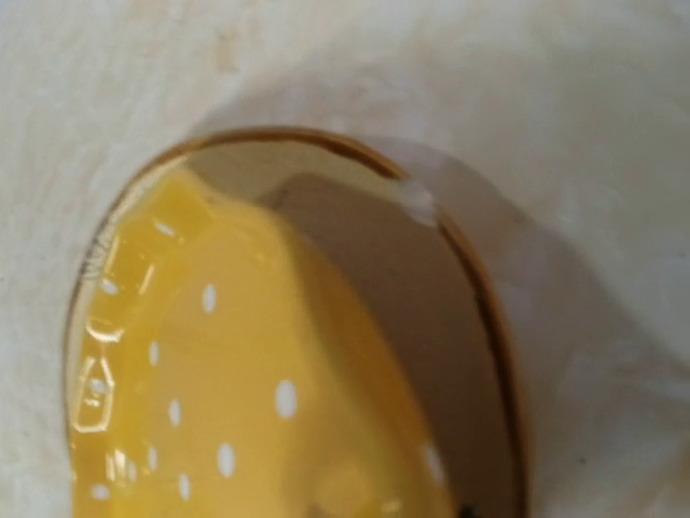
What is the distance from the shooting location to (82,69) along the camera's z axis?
0.911ft

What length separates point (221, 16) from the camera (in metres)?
0.206

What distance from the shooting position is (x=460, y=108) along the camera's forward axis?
14.3 cm

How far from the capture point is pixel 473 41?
141 millimetres

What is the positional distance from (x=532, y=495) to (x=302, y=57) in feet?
0.490

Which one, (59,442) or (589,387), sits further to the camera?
(59,442)

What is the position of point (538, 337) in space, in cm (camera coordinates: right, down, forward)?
(4.8, 1.9, 12.8)

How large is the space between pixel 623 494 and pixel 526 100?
0.098 m

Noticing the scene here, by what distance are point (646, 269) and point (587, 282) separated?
0.014 meters

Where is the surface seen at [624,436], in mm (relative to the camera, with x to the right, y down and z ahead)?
(65, 41, 114)

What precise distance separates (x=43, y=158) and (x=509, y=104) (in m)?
0.277

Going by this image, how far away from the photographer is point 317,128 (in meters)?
0.173

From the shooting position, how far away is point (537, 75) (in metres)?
0.130

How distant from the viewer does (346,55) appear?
16.7 centimetres

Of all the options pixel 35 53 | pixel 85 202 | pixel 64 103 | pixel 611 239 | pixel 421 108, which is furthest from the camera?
pixel 35 53

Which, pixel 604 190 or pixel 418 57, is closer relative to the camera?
pixel 604 190

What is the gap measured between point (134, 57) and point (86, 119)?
0.049 metres

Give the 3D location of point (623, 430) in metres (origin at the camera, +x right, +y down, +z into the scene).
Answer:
(0.065, 0.039, 0.115)

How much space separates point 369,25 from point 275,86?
4.1 centimetres

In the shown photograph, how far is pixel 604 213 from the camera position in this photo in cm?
12.0

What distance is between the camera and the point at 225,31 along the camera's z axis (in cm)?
20.4

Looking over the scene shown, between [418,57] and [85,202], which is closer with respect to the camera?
[418,57]

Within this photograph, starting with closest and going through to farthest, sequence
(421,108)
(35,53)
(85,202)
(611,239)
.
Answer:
(611,239) < (421,108) < (85,202) < (35,53)
